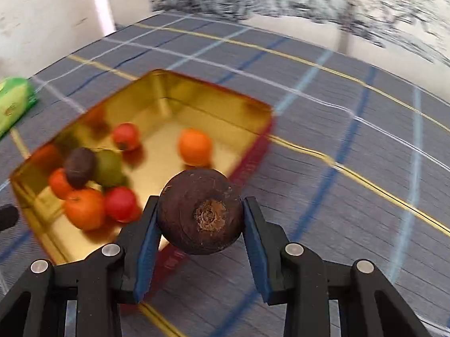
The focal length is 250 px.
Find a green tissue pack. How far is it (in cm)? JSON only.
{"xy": [4, 104], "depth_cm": 31.7}
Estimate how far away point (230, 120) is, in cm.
29.1
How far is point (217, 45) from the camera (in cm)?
47.8
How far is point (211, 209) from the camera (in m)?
0.102
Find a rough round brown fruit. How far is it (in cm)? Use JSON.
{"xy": [199, 217], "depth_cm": 9.9}
